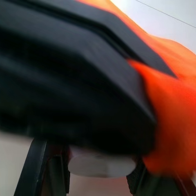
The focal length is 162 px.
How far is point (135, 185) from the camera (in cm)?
6.9
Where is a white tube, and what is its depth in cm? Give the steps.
Position in the image: (101, 165)
Endpoints: (70, 160), (133, 170)
Size in the image = √((133 − 70)² + (170 − 160)²) = 64 px
Real size ≈ 2.7 cm
Depth = focal length × real size ÷ size in the image = 162 × 2.7 ÷ 64 = 6.8 cm
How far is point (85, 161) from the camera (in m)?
0.065
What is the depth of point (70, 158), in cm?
6.4
